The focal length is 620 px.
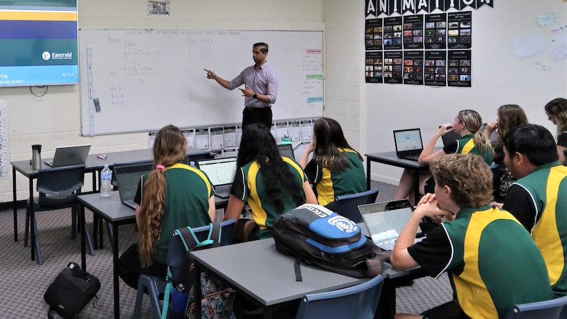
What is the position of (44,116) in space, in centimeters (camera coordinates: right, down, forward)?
(-236, -43, 611)

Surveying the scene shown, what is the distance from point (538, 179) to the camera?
251 cm

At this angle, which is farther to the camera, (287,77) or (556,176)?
(287,77)

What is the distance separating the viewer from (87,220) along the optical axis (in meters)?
5.81

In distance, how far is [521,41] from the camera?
18.7 feet

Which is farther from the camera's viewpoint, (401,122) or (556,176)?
(401,122)

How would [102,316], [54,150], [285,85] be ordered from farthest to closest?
[285,85]
[54,150]
[102,316]

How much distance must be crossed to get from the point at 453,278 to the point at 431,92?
473 cm

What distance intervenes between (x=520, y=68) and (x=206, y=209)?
383 cm

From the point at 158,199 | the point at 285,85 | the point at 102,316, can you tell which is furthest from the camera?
the point at 285,85

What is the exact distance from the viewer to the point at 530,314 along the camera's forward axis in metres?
2.05

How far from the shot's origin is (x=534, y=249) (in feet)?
6.95

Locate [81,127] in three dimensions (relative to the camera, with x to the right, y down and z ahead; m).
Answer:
(-2.06, -0.32, 6.29)

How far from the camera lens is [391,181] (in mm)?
7281

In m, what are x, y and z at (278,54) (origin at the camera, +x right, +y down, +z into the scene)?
(-0.06, -1.26, 7.39)

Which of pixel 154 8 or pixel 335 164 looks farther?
pixel 154 8

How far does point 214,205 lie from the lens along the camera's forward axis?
3342 mm

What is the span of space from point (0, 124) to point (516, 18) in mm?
4946

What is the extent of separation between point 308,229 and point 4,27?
446cm

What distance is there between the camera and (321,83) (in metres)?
7.81

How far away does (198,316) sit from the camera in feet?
8.49

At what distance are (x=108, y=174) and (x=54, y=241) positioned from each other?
1.42 m

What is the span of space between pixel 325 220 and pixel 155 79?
461 cm
